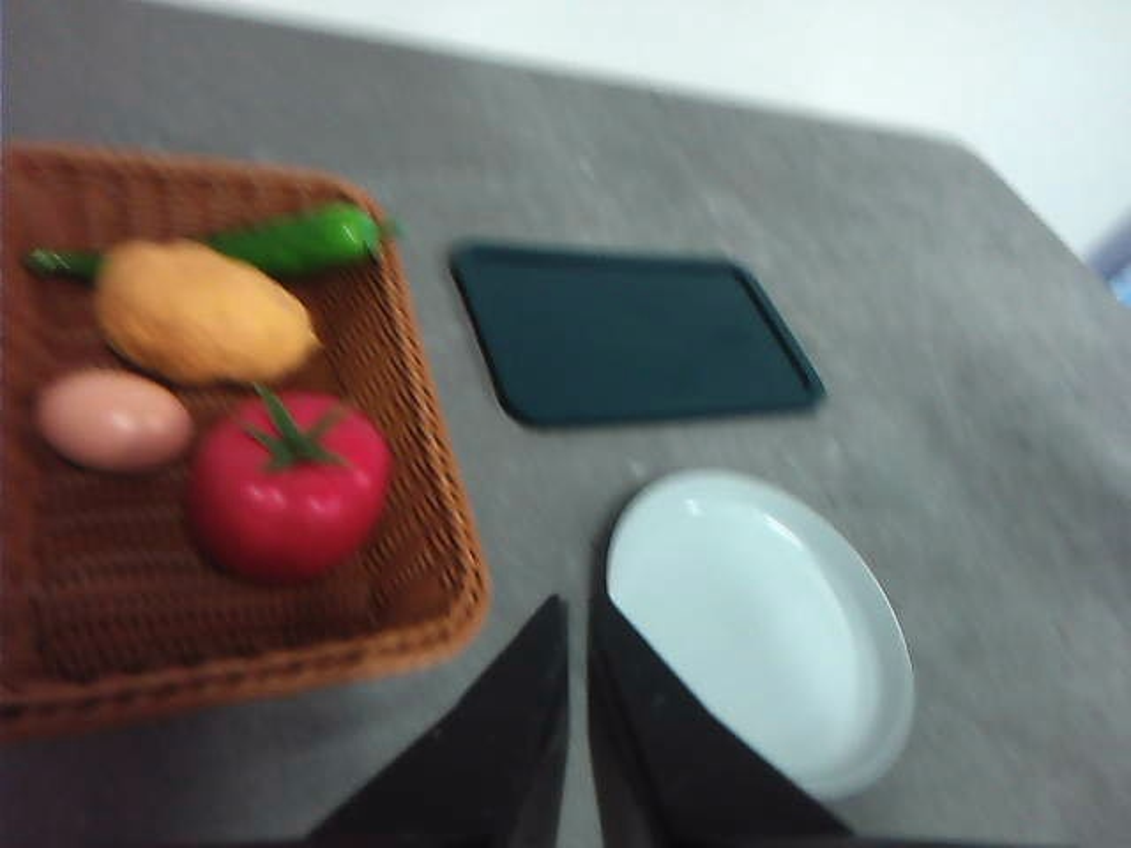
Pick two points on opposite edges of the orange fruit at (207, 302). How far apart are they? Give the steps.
True size ≈ 6.6 cm
Opposite edges: (207, 246), (207, 384)
Size in the image = 384 − 246 = 138 px
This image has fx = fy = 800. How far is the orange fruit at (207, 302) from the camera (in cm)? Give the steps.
Distance from the camera = focal length × true size ÷ size in the image = 800 × 6.6 ÷ 138 = 38.3 cm
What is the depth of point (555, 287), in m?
0.574
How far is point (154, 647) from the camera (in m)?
0.322
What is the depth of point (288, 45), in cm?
63.5
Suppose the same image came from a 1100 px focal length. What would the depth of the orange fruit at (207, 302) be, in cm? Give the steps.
Distance from the camera = focal length × true size ÷ size in the image = 1100 × 6.6 ÷ 138 = 52.6 cm
